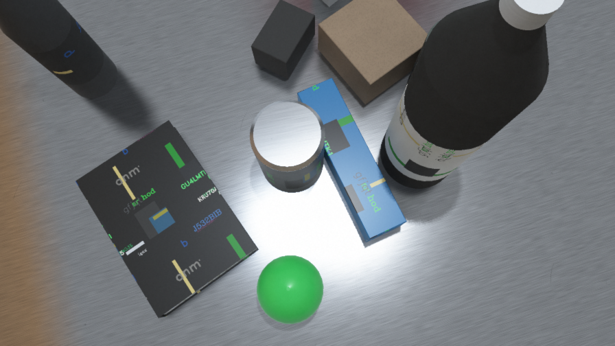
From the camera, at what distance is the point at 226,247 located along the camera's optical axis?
504mm

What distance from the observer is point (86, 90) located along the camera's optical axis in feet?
1.821

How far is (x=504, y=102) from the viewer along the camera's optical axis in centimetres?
30.7

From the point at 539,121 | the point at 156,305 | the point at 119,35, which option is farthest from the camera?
the point at 119,35

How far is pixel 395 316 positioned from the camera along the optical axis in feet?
1.663

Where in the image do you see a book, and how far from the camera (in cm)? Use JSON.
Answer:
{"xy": [166, 218], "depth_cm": 51.3}

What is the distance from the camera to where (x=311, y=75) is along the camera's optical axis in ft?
1.902

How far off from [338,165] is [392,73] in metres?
0.126

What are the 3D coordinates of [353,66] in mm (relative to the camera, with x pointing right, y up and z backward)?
(53, 121, -520)

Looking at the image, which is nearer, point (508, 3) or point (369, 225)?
point (508, 3)

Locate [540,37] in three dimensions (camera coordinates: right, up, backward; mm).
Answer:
(141, 82, -277)

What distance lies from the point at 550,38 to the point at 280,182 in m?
0.397

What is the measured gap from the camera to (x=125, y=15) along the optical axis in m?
0.606

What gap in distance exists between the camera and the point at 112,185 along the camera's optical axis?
0.524m

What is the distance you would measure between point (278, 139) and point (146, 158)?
0.181 m

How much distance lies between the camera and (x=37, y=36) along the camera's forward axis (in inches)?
17.43

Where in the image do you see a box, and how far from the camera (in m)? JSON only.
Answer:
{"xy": [283, 38], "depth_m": 0.544}

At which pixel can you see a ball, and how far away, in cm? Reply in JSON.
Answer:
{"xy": [289, 289], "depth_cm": 44.8}

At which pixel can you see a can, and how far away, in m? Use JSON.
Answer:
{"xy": [289, 145], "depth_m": 0.442}

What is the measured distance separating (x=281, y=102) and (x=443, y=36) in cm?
18.5

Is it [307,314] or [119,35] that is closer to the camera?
[307,314]
